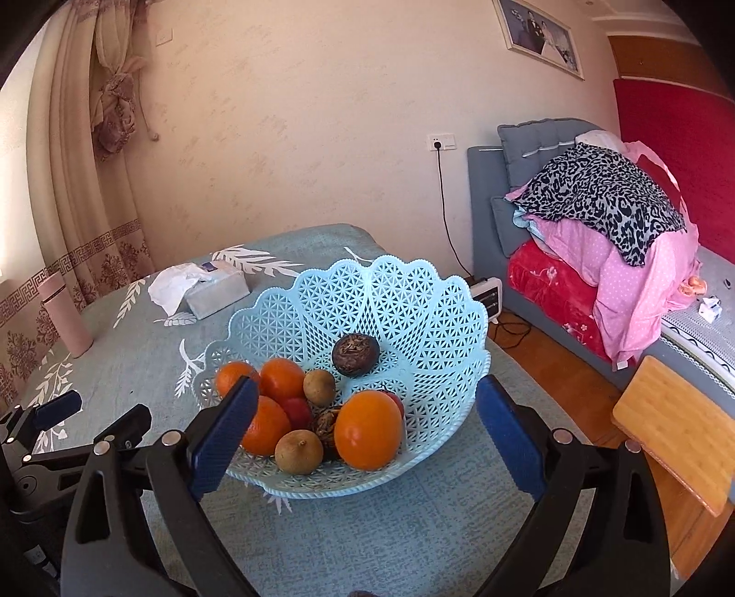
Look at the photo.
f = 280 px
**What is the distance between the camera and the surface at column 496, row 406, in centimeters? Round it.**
Roughly 9 centimeters from the viewpoint.

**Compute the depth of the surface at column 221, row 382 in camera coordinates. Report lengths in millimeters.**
The surface at column 221, row 382 sits about 177 millimeters away.

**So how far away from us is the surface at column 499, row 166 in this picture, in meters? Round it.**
The camera is 1.32 meters from the surface at column 499, row 166.

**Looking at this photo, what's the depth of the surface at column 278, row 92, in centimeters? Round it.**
Roughly 96 centimeters from the viewpoint.

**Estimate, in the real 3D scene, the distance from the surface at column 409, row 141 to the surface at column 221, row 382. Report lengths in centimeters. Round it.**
They're about 142 centimeters apart.

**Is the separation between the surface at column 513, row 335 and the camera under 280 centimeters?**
Yes.

